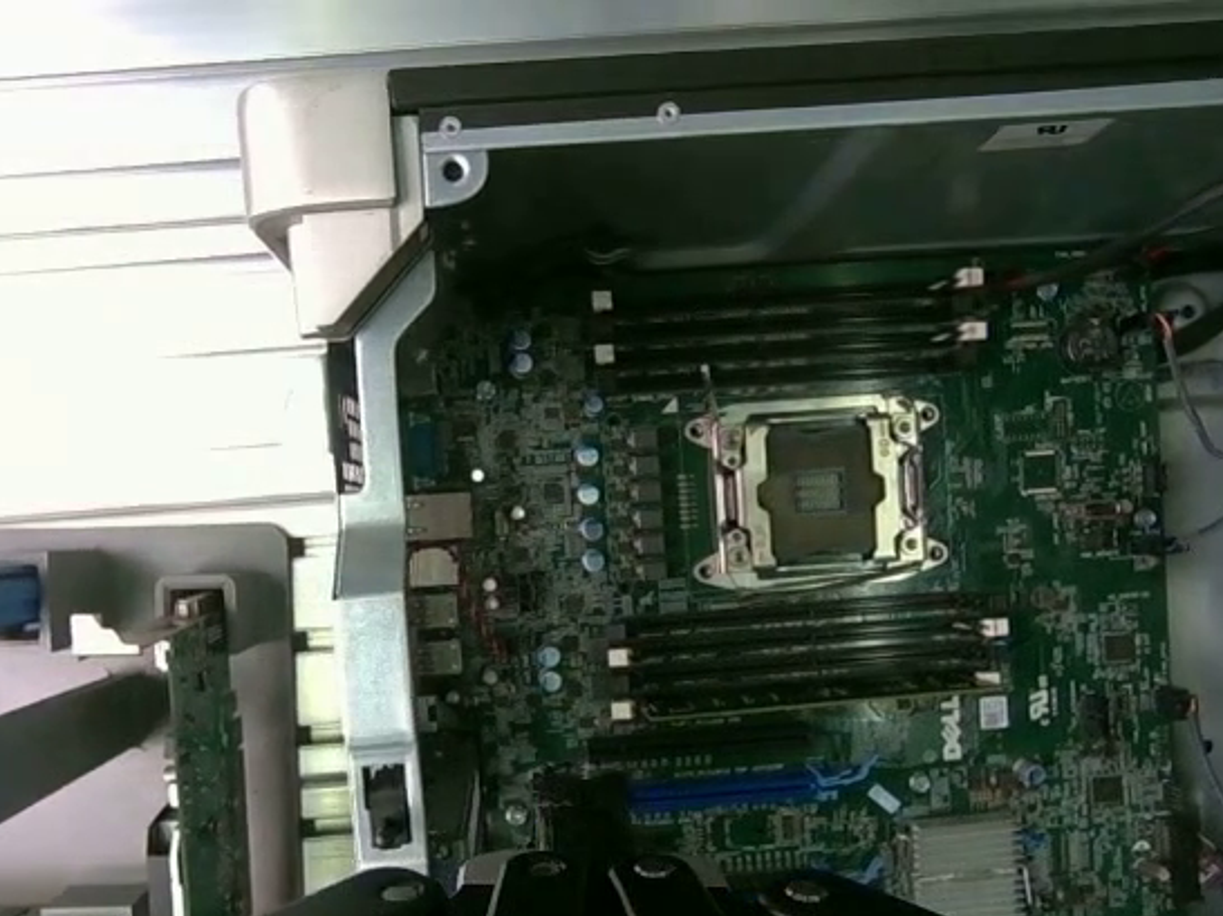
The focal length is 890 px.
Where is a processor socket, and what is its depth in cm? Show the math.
Position in the image: (818, 498)
Edge pixels: (713, 499), (920, 485)
Span in pixels = √((920 - 713)² + (499 - 485)²) = 207 px
Physical span ≈ 8.3 cm
Distance from the camera = focal length × physical span / span in pixels = 890 × 8.3 / 207 = 35.7 cm
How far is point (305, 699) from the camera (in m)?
0.37
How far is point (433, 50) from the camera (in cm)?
35.7
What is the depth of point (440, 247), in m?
0.22
